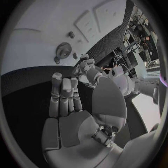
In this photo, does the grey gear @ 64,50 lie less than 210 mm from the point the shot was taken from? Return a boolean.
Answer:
True
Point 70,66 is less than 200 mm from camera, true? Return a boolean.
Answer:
False
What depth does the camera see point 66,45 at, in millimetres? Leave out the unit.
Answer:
132
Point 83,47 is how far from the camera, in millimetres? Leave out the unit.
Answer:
202
